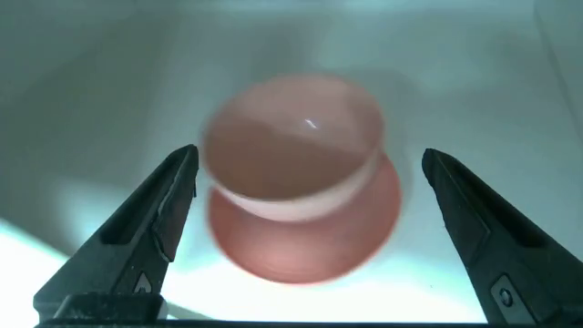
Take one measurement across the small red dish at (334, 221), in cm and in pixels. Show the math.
Actual size ≈ 15.6 cm
Opposite edges: (219, 244), (399, 209)
Size in pixels = sqrt((399 - 219)^2 + (244 - 209)^2) = 183 px
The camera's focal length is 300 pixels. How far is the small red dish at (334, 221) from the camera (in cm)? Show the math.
Depth = focal length * actual size / size in pixels = 300 * 15.6 / 183 = 25.6 cm
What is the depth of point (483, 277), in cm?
8.7
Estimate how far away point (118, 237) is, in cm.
7.8
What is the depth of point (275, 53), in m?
0.467
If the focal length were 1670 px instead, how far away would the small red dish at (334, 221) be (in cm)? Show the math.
Depth = focal length * actual size / size in pixels = 1670 * 15.6 / 183 = 142.4 cm
